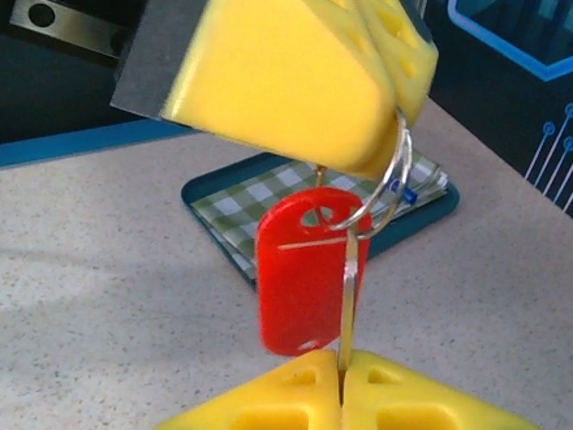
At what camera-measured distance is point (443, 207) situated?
0.636 m

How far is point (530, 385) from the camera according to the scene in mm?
467

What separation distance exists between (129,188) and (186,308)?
20.4 centimetres

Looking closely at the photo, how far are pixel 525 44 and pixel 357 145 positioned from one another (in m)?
0.677

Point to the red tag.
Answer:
(304,278)

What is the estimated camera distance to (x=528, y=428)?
2.52 inches

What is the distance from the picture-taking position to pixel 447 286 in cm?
55.1

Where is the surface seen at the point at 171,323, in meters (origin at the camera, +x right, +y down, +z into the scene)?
(-0.109, 0.104, 0.507)

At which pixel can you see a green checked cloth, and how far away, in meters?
[257,196], 0.634 meters

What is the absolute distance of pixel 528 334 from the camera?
50.8 cm

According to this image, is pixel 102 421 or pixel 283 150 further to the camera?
pixel 102 421

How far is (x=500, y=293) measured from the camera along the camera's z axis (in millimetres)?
545

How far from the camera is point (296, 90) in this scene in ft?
0.271

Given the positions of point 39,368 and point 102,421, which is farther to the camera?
point 39,368

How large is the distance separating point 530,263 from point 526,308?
0.070 meters

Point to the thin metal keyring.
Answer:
(391, 181)

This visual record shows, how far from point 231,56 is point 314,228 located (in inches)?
1.38

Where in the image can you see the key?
(348, 309)

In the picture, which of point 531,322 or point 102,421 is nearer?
point 102,421

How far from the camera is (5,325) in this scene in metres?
0.501

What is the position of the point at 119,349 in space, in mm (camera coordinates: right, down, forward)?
(-151, 122, 485)
